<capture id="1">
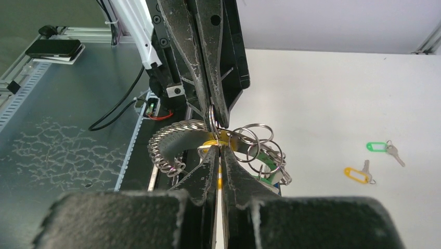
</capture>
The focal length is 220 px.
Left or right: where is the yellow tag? right
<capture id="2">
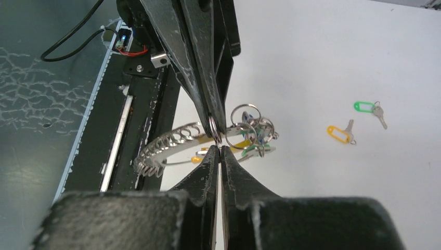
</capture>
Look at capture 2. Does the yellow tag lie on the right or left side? right
